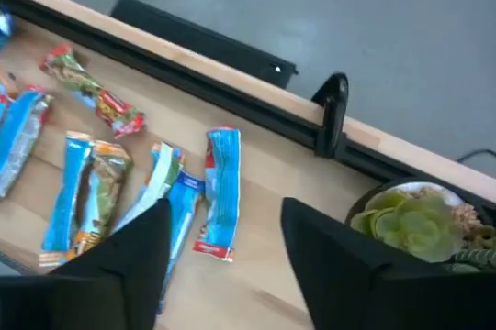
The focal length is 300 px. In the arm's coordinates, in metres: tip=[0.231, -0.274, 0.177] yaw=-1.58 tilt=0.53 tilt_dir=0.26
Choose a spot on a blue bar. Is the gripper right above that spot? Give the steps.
Blue bar: pixel (222, 188)
Going straight down, the gripper lands at: (244, 210)
Offset right in the picture ≈ -0.018 m
Offset up in the picture ≈ 0.020 m
Picture right, in the arm's axes = (cos(yaw), sin(yaw)) = (cos(-1.58), sin(-1.58)) = (-0.009, -1.000)
Picture up, in the arm's axes = (-sin(yaw), cos(yaw)) = (1.000, -0.009)
Move = offset right · picture right + offset up · picture up = -0.018 · (-0.009, -1.000) + 0.020 · (1.000, -0.009) = (0.020, 0.018) m
Target = tip + move = (0.231, -0.274) + (0.020, 0.018) = (0.251, -0.256) m
Distance to move = √(0.020² + 0.018²) = 0.027 m
Lined up (within 0.02 m)? 0.027 ≥ 0.02, so no
